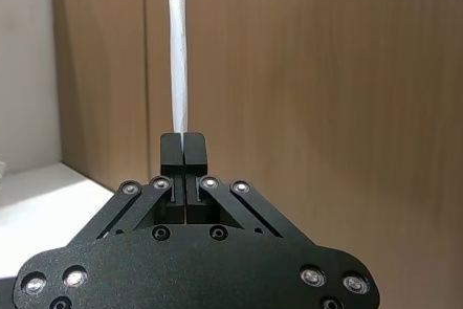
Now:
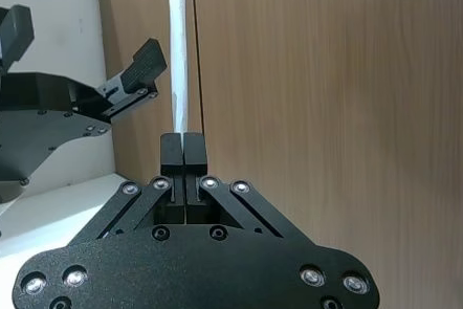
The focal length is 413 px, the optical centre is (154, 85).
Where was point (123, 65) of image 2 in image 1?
[73, 55]
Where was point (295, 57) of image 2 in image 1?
[237, 51]
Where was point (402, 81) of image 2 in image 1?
[330, 77]
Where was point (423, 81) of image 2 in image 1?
[347, 78]
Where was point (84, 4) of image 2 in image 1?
out of view
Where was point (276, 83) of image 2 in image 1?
[218, 76]
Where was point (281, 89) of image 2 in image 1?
[223, 82]
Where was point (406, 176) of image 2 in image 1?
[330, 166]
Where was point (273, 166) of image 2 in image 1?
[214, 156]
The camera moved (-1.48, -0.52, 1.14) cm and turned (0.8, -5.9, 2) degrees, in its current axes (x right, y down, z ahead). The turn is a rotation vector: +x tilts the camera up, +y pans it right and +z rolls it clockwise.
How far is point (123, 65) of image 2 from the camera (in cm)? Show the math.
In image 1: (73, 55)
Lens distortion: small
Without the rotation = (73, 55) rotated by (-0.8, 5.9, -2) degrees = (116, 63)
Parallax in x = 116 - 123 = -7 px, too small to triangulate
Estimated depth ~ 88.7 cm
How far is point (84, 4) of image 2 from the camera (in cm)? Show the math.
In image 1: out of view, so can't triangulate
Estimated depth ~ 91.1 cm
